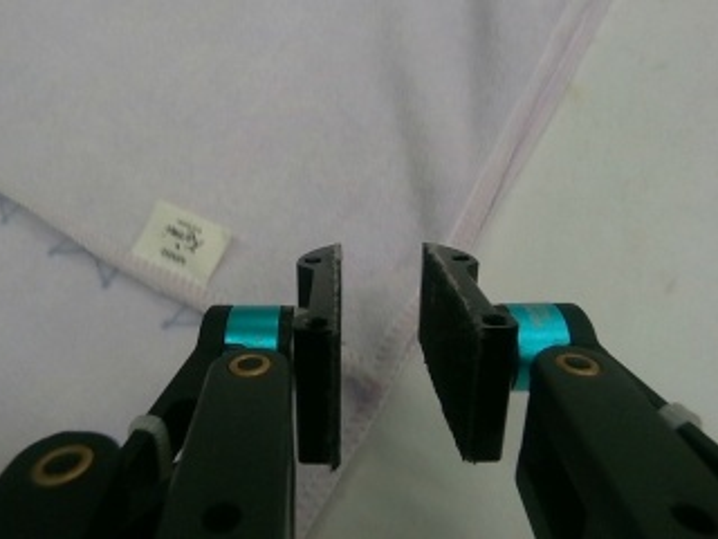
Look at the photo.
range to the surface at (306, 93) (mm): 191
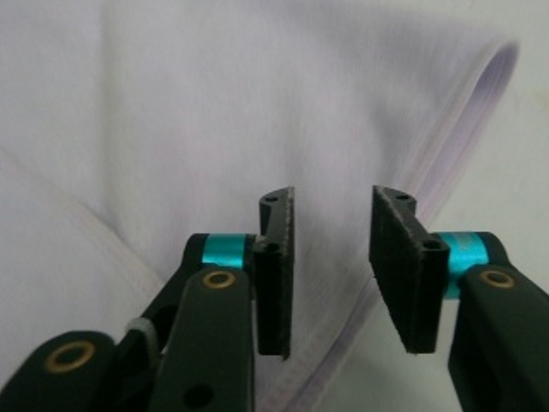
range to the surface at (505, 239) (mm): 118
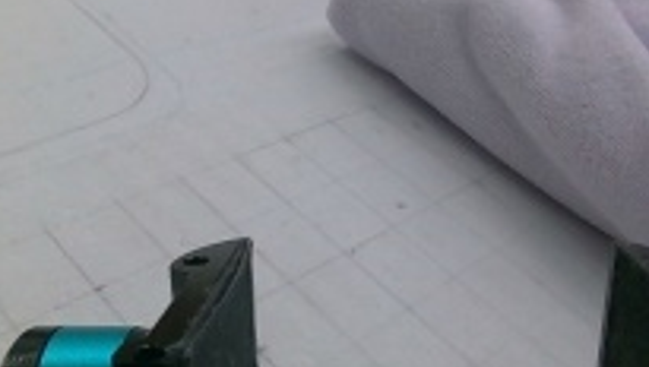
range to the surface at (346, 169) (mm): 215
